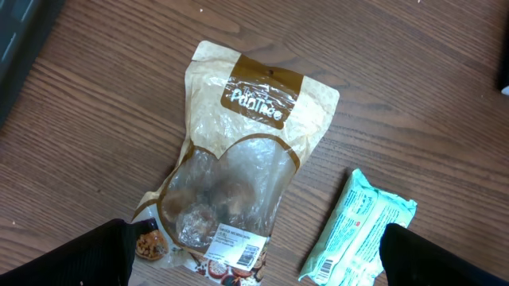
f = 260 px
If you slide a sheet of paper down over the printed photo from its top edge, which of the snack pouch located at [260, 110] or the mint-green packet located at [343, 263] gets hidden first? the snack pouch
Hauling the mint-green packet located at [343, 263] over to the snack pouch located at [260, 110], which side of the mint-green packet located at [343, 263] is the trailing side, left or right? right
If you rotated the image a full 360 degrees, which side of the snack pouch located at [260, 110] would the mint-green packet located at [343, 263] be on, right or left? right
